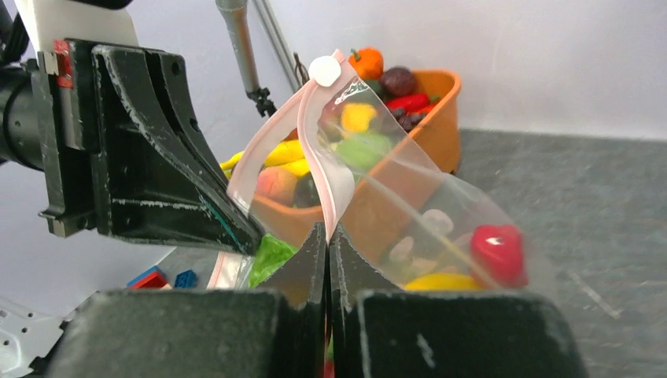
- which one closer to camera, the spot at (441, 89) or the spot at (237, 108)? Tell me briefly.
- Going with the spot at (441, 89).
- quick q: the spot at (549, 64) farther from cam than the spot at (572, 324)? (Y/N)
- Y
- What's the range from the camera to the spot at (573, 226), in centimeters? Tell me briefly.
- Somewhere near 46 cm.
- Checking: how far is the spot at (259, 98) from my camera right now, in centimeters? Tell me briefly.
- 68 cm from the camera.
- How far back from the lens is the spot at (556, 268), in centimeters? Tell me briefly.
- The spot at (556, 268) sits about 43 cm away.
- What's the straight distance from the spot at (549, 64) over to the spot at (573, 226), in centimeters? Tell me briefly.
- Approximately 29 cm.
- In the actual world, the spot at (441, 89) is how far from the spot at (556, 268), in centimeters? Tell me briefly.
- Best guess: 34 cm.
